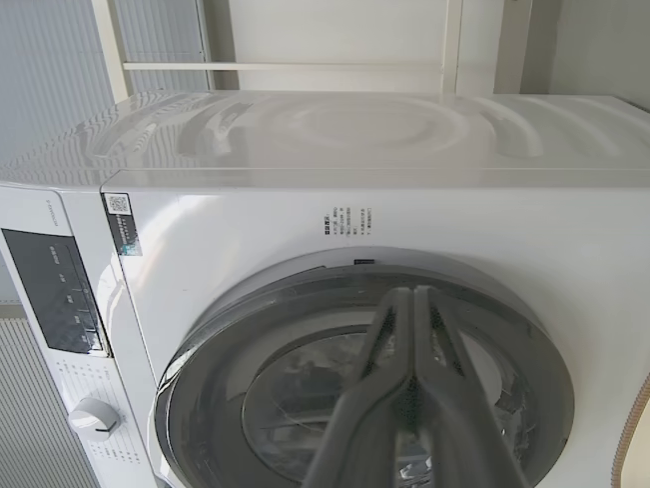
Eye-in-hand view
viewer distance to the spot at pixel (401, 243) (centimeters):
43.4
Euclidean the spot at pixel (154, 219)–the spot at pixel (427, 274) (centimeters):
23.7
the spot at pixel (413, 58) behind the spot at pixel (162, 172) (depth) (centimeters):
61.2
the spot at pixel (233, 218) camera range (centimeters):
44.5
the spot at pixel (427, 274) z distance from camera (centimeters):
40.6
